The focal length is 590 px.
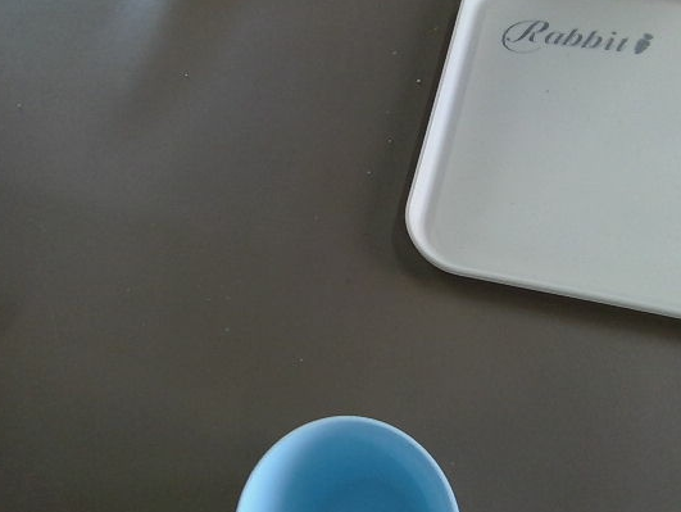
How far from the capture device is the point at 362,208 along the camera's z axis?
1.121ft

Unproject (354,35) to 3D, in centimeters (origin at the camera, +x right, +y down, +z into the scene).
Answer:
(0.9, -14.6, 39.7)

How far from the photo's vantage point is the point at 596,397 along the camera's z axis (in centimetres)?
28.2

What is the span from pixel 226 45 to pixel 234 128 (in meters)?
0.071

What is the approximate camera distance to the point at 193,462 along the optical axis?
29.3 centimetres

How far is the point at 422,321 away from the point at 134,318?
6.31 inches

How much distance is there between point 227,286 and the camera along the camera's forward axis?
33.2 cm

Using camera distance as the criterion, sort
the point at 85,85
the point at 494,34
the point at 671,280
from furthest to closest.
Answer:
1. the point at 85,85
2. the point at 494,34
3. the point at 671,280

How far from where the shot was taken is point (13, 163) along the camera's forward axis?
390mm

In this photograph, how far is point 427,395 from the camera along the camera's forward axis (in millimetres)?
293

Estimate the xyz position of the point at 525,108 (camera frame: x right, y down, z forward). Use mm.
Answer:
(109, -87, 354)

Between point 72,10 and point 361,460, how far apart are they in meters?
0.395

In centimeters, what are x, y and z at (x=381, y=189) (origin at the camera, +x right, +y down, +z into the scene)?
(2.4, -3.9, 34.5)

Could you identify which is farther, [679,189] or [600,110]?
[600,110]

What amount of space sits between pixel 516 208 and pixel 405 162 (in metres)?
0.069

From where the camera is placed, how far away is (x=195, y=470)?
0.292 metres

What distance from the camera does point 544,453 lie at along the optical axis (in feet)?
0.902

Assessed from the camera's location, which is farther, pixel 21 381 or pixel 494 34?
pixel 494 34

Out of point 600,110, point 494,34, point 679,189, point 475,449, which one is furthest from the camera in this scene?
point 494,34

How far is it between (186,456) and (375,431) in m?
0.129

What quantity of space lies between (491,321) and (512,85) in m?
0.151

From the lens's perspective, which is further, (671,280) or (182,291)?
(182,291)

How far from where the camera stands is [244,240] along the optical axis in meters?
0.343
